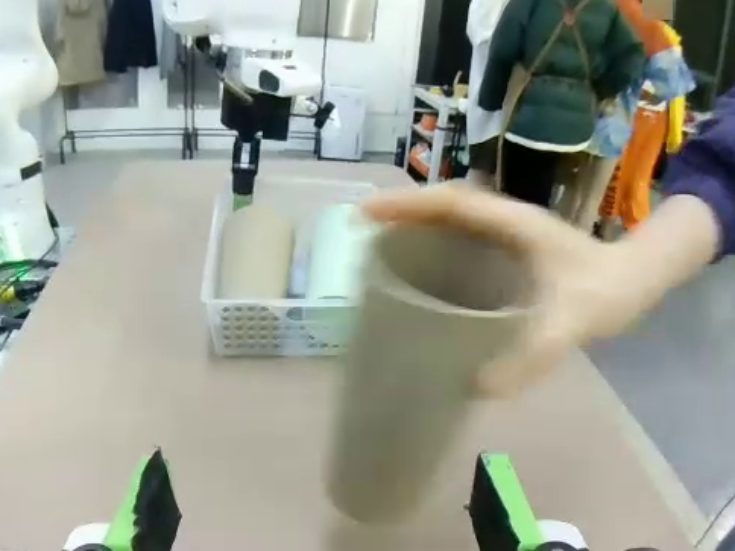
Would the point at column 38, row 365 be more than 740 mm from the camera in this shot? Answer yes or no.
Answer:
No.
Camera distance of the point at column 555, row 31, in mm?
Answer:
1766
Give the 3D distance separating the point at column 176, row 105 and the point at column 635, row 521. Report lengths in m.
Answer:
4.030
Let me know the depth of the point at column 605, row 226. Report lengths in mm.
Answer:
2924
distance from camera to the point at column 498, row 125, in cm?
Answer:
221.6
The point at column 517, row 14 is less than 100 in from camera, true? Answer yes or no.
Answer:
Yes.
